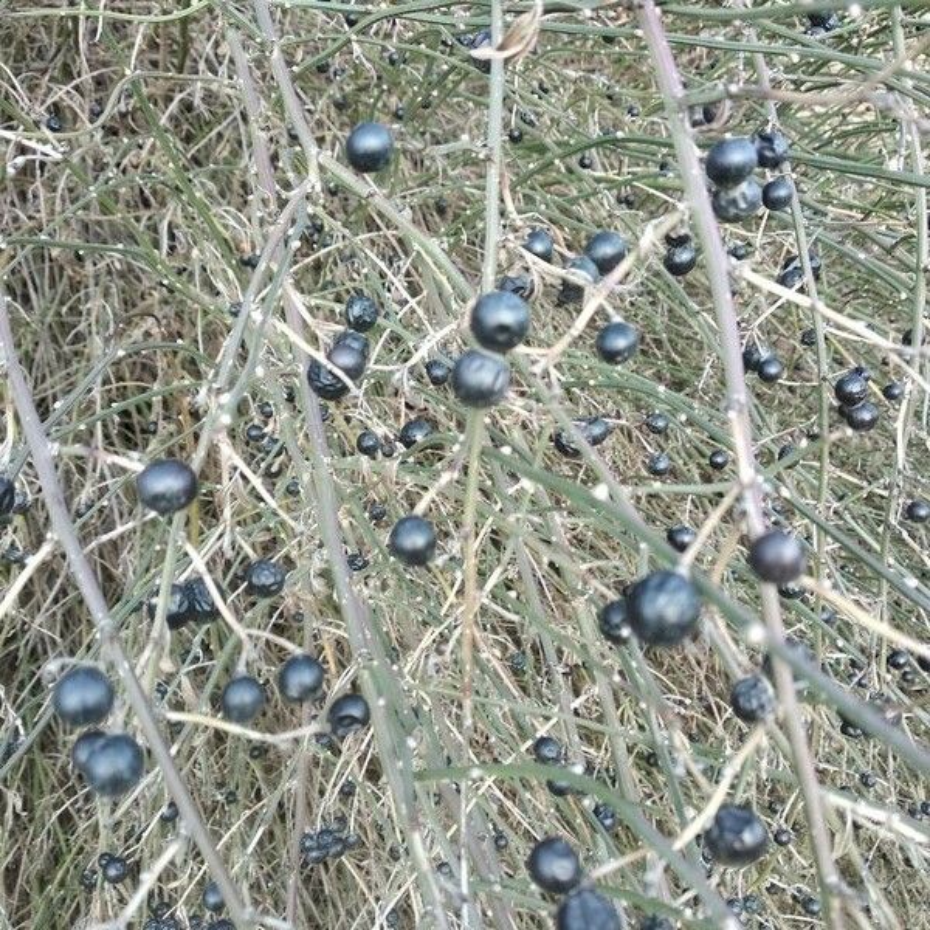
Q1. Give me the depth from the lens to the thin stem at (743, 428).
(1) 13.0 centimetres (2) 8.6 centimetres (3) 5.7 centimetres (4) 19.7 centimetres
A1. (4) 19.7 centimetres

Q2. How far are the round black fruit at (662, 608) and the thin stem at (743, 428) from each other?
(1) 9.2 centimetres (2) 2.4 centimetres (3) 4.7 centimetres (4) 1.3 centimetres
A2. (2) 2.4 centimetres

